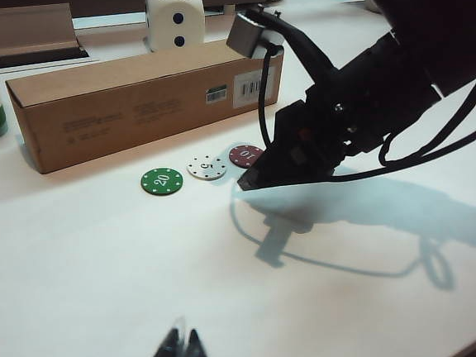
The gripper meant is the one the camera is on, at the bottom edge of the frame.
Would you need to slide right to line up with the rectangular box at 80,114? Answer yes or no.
no

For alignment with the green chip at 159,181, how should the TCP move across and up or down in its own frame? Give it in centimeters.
left by 4.8 centimeters, then down by 7.7 centimeters

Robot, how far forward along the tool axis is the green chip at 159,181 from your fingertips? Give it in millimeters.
about 241 millimeters

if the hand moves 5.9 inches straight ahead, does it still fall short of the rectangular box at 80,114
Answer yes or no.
yes

